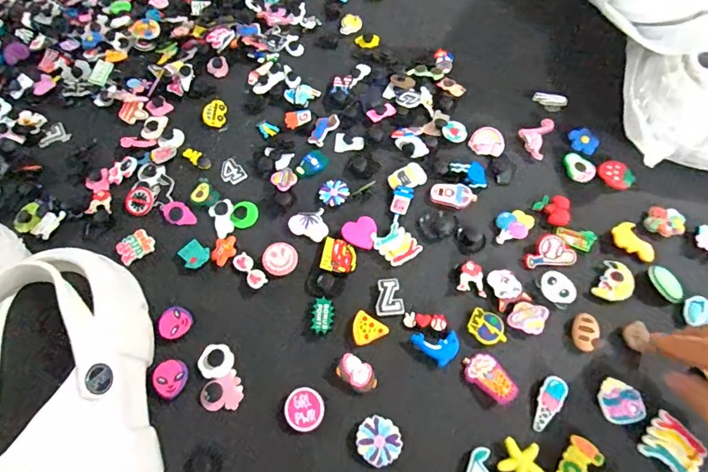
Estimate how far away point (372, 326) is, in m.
0.31
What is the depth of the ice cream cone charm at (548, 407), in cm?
28.2
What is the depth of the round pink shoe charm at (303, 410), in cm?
29.2
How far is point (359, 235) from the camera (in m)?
0.35
